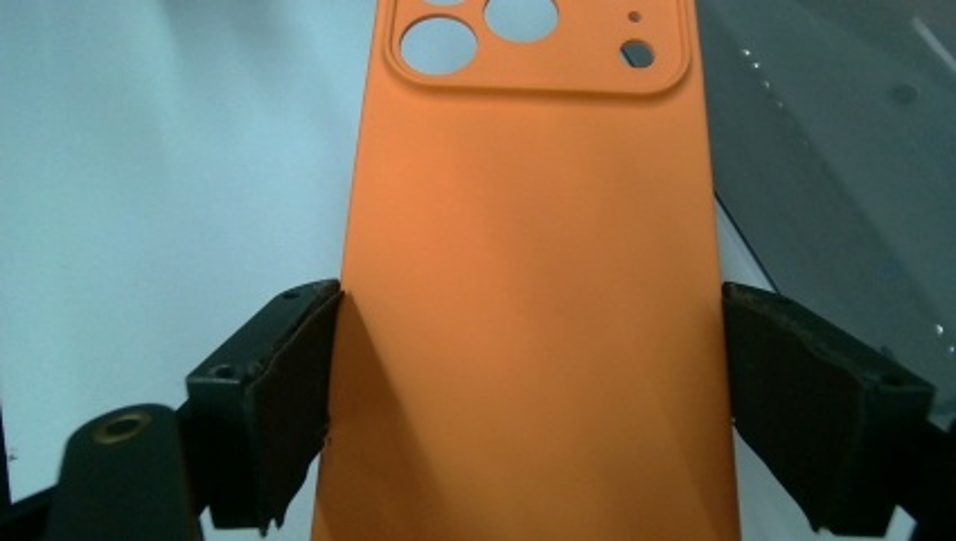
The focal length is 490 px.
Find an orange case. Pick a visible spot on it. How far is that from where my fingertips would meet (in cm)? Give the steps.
Where the fingertips would meet: pixel (516, 299), depth: about 11.2 cm
Orange case: pixel (528, 406), depth: about 7.8 cm
Forward = object depth - fingertip depth = 7.8 - 11.2 = -3.4 cm
Right of the fingertips: about -0.1 cm
Down from the fingertips: about 1.5 cm
Total distance = sqrt(forward^2 + right^2 + down^2) = sqrt((-3.4)^2 + (-0.1)^2 + 1.5^2) = 3.7 cm
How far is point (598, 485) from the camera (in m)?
0.075
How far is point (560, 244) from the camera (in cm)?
8.4
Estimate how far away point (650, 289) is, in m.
0.082
